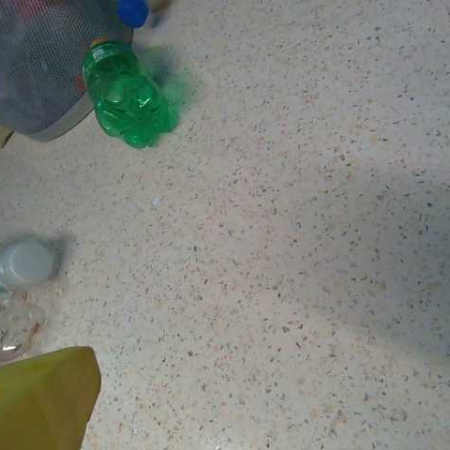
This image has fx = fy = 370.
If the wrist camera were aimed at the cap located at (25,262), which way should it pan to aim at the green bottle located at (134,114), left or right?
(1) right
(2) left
(1)

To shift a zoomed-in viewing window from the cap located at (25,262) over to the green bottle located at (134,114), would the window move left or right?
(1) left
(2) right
(2)

